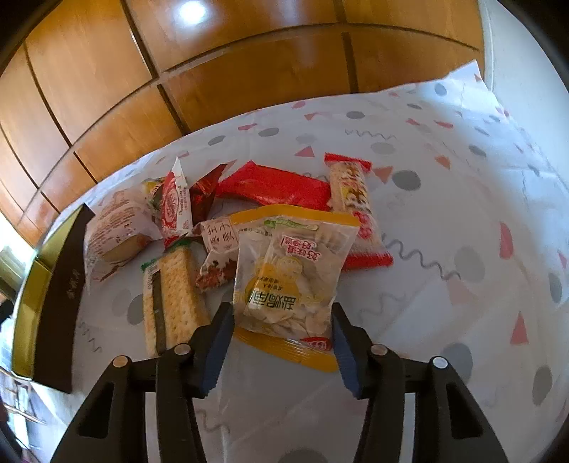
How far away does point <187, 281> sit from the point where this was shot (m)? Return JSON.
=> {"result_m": 0.146}
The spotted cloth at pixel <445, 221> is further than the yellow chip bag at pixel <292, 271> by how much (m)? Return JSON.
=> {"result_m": 0.032}
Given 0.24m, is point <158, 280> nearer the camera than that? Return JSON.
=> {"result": true}
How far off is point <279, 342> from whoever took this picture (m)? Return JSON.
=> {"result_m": 0.110}
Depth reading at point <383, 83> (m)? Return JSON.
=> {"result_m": 0.324}
